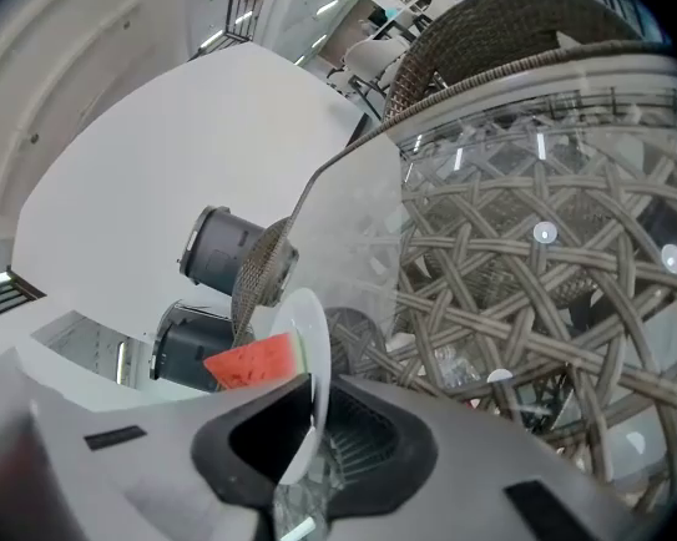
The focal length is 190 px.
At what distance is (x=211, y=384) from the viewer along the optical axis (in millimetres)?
1071

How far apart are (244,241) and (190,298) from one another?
1017 mm

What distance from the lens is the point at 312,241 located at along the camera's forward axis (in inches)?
10.65

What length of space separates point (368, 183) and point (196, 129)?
226.3 centimetres

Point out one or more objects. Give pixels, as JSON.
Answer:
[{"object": "slice", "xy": [252, 362]}]

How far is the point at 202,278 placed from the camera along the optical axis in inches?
42.68

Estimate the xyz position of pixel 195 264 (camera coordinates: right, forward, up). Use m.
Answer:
(-0.921, 1.015, 0.046)

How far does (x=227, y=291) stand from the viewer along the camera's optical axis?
1.184 meters

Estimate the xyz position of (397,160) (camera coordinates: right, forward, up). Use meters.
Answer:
(0.063, 0.183, 0.116)

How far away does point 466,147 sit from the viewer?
0.392 ft

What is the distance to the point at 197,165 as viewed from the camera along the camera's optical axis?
141.4 cm

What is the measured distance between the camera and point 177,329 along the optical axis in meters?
0.966

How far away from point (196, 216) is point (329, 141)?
5.968 feet

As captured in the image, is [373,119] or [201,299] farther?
[373,119]

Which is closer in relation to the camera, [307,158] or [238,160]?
[238,160]

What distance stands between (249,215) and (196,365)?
1.470 m

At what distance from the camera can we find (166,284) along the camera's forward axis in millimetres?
1375

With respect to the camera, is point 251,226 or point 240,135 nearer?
point 251,226
